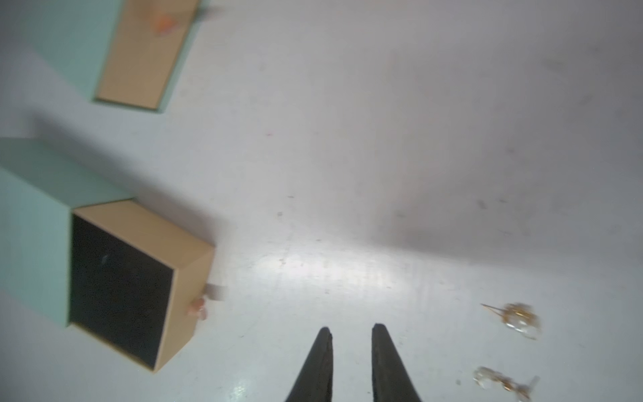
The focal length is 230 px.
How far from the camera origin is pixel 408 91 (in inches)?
4.41

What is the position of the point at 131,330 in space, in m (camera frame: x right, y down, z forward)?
(-0.140, 0.083, 0.160)

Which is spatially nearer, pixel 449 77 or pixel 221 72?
pixel 449 77

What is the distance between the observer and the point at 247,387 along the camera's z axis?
178mm

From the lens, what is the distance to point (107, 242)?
149 millimetres

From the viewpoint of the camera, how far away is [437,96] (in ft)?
0.360

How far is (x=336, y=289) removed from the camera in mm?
144

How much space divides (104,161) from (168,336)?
0.402 ft

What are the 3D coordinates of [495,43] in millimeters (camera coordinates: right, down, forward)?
(75, -68, 101)

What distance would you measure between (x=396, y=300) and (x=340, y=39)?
138mm

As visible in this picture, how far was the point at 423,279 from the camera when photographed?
131 millimetres

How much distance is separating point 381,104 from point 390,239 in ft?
0.224

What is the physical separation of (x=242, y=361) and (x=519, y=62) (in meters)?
0.240

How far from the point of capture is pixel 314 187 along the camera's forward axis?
132mm

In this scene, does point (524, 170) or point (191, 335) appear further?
point (191, 335)

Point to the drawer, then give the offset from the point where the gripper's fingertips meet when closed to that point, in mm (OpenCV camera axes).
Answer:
(117, 277), offset (-150, -5, 60)

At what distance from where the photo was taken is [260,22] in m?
0.119
